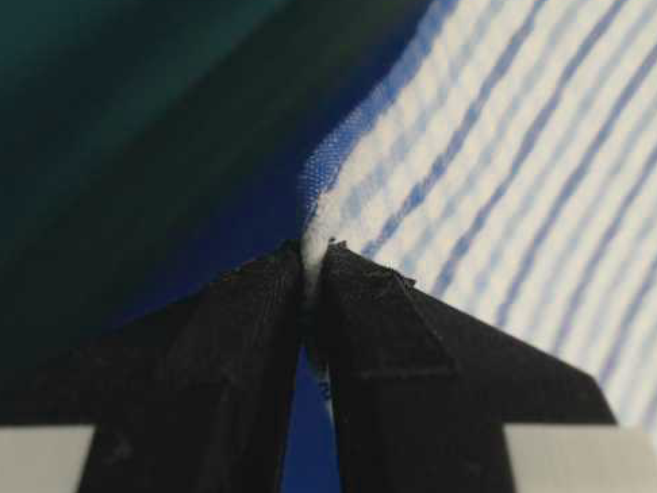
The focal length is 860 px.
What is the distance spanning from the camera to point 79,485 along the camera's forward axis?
7.8 centimetres

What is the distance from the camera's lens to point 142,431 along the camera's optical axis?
88mm

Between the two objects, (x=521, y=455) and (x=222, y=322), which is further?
(x=222, y=322)

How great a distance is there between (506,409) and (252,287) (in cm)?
5.0

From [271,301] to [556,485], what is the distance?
0.184 feet

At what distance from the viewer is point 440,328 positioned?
0.110m

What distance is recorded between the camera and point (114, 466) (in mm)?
85

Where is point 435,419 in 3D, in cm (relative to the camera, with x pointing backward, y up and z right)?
(-8.9, -1.8, 1.1)

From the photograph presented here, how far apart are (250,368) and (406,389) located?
0.019 metres

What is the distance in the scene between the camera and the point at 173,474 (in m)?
0.086

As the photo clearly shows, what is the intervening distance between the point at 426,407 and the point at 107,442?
33mm

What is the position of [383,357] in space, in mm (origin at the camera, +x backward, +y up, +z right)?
(-101, -13, 6)

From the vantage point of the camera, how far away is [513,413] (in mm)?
88

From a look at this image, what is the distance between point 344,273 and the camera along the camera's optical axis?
0.444 ft

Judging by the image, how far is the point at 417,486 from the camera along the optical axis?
0.078 m

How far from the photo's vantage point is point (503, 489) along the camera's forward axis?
0.077m

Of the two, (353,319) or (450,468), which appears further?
(353,319)

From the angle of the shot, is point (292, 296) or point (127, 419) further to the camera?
point (292, 296)

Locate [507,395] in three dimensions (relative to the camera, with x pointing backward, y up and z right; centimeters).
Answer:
(-9.1, -1.6, 1.9)

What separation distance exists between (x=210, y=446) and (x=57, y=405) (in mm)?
17

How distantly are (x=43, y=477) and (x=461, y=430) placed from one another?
0.134ft
